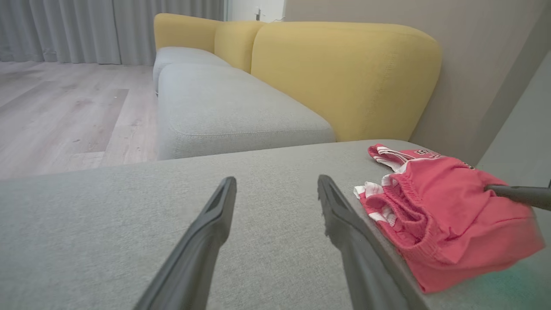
Prompt: Between the point at 443,215 and the yellow backrest at 344,73, what's closest to the camera? Reply in plain English.
Response: Measured from the camera, the closer of the point at 443,215 and the yellow backrest at 344,73 is the point at 443,215.

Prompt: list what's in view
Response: A grey couch with yellow backrests, a crumpled red and white garment, dark gripper fingers, a pale wood floor and grey curtains.

Prompt: Given 40 cm, is the spot at pixel 508,262 nearer the camera than that?
Response: yep

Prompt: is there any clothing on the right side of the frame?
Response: Yes, on the right.

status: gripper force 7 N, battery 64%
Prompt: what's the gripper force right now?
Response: The gripper force is 7 N.

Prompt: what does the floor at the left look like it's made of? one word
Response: Wood

